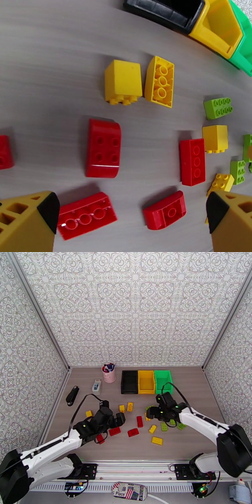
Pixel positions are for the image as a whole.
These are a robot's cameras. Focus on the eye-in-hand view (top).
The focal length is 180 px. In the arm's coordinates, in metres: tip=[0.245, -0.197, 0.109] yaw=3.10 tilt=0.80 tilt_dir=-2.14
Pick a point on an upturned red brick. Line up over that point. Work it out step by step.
Upturned red brick: at (86, 215)
Going straight down, the gripper lands at: (86, 183)
Offset right in the image ≈ -0.005 m
Offset up in the image ≈ -0.031 m
Image right, in the arm's axes = (cos(yaw), sin(yaw)) = (cos(3.10), sin(3.10)) = (-0.999, 0.042)
Image up, in the arm's axes = (-sin(yaw), cos(yaw)) = (-0.042, -0.999)
Move = offset right · image right + offset up · image up = -0.005 · (-0.999, 0.042) + (-0.031) · (-0.042, -0.999) = (0.006, 0.031) m
Target = tip + move = (0.245, -0.197) + (0.006, 0.031) = (0.251, -0.166) m
Length of the move = √(0.006² + 0.031²) = 0.032 m
Lined up to begin with (within 0.02 m)? 0.032 ≥ 0.02, so no
